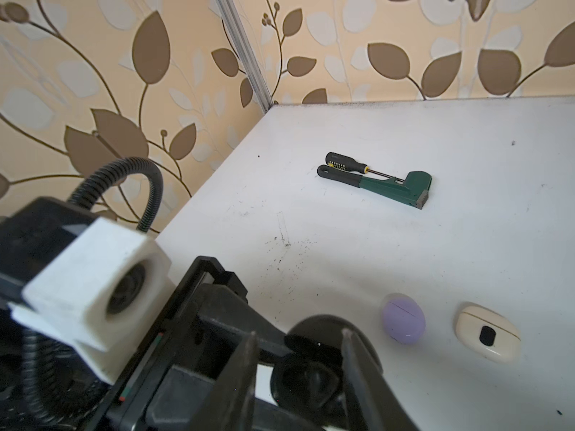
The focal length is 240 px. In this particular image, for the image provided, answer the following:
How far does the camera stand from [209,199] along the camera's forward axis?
61.6 centimetres

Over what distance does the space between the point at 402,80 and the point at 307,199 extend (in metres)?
0.374

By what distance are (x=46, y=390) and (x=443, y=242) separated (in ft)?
1.332

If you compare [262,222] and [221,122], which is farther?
[221,122]

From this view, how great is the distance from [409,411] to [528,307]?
0.173m

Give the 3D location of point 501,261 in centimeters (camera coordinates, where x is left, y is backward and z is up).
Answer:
(-27.5, -30.0, -5.5)

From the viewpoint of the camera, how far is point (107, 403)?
0.120m

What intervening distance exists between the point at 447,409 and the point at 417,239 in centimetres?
19.4

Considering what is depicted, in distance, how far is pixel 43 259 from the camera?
8.5 centimetres

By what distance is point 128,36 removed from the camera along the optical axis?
1.738 ft

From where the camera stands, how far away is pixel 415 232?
1.201ft

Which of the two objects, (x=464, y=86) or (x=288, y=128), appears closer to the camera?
(x=464, y=86)

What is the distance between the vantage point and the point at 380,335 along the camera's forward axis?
30.1cm

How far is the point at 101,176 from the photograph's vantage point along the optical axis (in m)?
0.119

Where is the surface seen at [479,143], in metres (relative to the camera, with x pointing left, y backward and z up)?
(-0.350, -0.423, 0.121)

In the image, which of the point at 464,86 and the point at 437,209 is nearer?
the point at 437,209

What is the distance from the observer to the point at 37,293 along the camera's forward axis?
0.078m

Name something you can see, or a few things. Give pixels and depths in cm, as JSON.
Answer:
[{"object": "cream case", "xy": [487, 337], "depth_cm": 24.8}, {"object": "lilac case", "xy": [404, 322], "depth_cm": 29.8}]
